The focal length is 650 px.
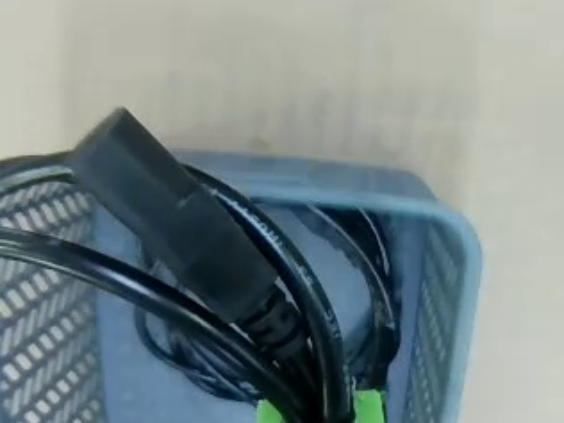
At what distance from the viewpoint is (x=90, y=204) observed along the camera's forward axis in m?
0.383

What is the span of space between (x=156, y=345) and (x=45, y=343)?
0.076 m

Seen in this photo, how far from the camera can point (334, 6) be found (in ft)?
1.119

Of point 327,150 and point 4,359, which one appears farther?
point 327,150

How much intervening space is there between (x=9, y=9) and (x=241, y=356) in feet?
1.085

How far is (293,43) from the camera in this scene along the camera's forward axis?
0.350 m

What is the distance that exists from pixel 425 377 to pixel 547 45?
0.627 ft

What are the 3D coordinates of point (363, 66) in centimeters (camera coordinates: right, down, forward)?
(4.3, -7.9, 34.7)

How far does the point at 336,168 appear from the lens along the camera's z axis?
33.0 centimetres

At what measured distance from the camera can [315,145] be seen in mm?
361

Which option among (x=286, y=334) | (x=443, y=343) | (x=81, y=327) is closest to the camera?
(x=286, y=334)

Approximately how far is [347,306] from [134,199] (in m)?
0.279

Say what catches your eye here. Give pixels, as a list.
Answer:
- basket (452, 270)

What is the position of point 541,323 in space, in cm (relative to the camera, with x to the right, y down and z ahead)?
(15.6, 6.6, 36.4)

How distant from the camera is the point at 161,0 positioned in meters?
0.355

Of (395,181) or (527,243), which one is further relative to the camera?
(527,243)

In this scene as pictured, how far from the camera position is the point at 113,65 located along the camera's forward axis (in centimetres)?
36.8

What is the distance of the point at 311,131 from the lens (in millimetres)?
360
